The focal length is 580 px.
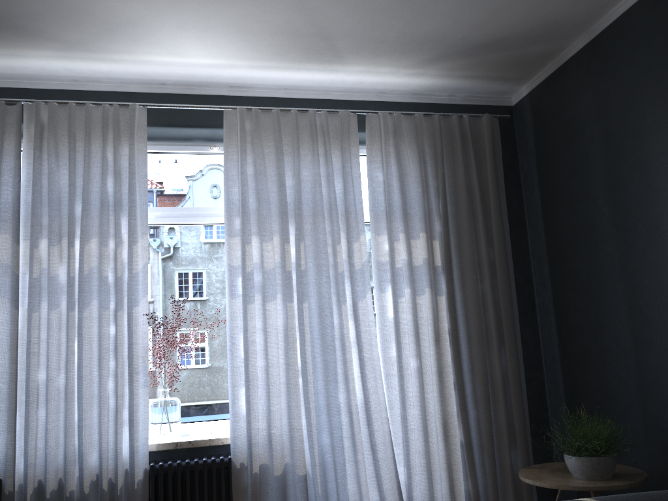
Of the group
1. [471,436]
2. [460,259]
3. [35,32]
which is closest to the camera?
[35,32]

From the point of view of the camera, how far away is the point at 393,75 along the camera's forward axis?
369 centimetres

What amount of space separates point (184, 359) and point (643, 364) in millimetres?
2591

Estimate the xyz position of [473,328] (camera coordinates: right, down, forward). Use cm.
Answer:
(86, 42, 358)

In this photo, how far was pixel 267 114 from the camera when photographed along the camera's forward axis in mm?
3566

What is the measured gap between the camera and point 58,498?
2.96 m

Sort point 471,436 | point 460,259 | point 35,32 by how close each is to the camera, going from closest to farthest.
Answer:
point 35,32 < point 471,436 < point 460,259

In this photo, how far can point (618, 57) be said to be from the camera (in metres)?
3.09

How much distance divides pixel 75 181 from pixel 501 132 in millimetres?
2802

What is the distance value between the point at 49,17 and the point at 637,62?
2.97 m

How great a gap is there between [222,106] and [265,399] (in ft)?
5.75

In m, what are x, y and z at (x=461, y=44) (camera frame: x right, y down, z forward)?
(0.74, -1.25, 3.37)

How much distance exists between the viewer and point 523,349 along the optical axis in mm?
3842

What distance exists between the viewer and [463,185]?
12.2ft

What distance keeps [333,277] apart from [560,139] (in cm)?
166

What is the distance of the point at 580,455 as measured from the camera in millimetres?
2746

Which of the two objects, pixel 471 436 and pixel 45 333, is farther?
pixel 471 436

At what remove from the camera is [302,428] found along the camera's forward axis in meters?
3.23

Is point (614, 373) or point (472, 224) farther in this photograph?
point (472, 224)

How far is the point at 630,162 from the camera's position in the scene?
9.92 feet

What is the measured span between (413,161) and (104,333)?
212cm

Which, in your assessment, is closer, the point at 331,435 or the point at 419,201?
the point at 331,435

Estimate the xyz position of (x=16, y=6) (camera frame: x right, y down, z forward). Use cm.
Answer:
(-152, -121, 277)
